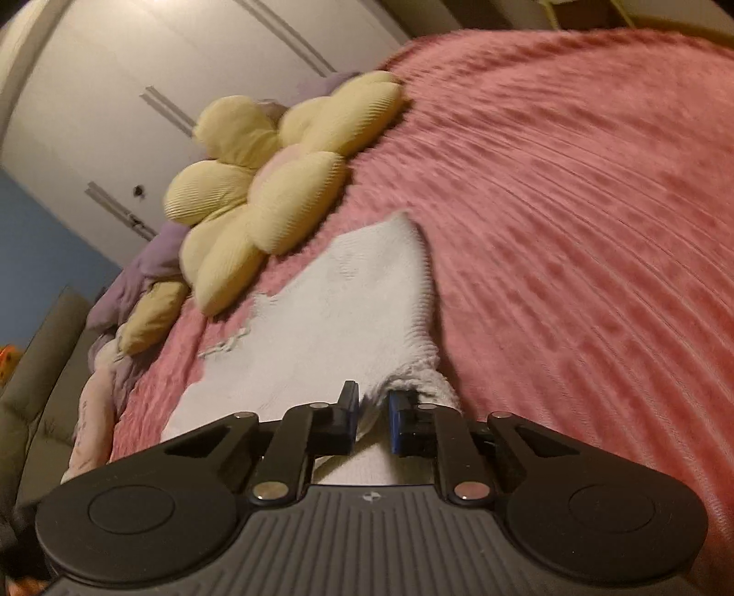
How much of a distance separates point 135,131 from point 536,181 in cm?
233.2

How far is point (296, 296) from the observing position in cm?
30.5

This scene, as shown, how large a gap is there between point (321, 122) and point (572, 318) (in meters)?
0.478

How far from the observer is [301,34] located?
4.699 ft

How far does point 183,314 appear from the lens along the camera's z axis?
2.348ft

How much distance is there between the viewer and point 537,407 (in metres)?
0.114

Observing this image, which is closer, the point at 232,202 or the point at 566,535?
the point at 566,535

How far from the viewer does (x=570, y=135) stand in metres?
0.177

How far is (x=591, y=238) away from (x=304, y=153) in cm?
39.8

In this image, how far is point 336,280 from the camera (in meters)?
0.265

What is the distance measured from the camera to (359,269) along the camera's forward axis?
9.69 inches

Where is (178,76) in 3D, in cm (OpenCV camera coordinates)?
(-112.3, -136.0, 141.8)

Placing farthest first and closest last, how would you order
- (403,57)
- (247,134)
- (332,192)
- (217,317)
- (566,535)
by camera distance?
(403,57), (247,134), (217,317), (332,192), (566,535)

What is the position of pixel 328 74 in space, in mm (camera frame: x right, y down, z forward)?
(-245, -1351, 1625)

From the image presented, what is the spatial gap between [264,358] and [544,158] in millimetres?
271

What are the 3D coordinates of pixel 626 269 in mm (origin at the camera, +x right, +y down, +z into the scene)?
(106, -16, 112)

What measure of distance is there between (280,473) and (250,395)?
213 millimetres

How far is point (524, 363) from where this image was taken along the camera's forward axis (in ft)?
0.422

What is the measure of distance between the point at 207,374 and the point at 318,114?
0.511 meters

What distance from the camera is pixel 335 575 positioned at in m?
0.037

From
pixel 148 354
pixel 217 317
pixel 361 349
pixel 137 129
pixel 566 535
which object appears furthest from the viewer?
pixel 137 129

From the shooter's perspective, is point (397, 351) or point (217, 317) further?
point (217, 317)

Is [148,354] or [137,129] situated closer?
[148,354]
